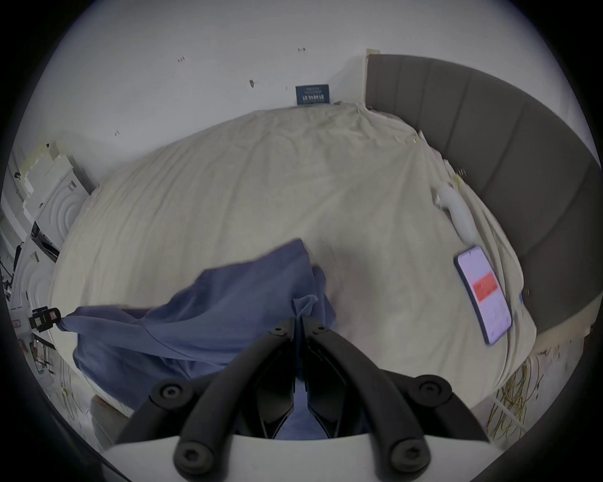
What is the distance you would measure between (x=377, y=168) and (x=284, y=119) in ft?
1.603

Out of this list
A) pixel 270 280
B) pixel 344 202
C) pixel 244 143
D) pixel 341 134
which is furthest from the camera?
pixel 244 143

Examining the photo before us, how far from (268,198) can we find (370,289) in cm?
24.0

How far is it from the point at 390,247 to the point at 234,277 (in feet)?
0.779

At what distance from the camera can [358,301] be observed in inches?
8.49

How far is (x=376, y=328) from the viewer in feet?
0.634

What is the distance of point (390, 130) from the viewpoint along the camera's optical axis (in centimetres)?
45.6

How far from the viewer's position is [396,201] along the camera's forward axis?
0.965 feet

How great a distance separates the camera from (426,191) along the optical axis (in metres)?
0.304

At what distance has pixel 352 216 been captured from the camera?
28.7 centimetres

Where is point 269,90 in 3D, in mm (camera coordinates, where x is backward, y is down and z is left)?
(-707, -793, 169)

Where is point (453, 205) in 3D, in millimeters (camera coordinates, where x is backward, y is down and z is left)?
(-246, -66, -281)

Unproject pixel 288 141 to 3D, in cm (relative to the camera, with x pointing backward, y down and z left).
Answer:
(-46.7, -29.2, 3.7)

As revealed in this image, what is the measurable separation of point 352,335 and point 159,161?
3.057 ft

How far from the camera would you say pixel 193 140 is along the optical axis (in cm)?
64.7

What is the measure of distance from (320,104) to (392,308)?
991mm

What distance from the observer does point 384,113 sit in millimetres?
531

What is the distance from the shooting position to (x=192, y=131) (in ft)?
2.605

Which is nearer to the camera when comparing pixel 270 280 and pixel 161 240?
pixel 270 280

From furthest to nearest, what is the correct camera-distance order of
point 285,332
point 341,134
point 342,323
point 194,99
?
point 194,99, point 341,134, point 342,323, point 285,332

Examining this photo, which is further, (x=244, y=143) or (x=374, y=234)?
(x=244, y=143)

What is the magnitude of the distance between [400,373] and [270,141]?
605 mm

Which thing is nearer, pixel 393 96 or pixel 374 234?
pixel 374 234
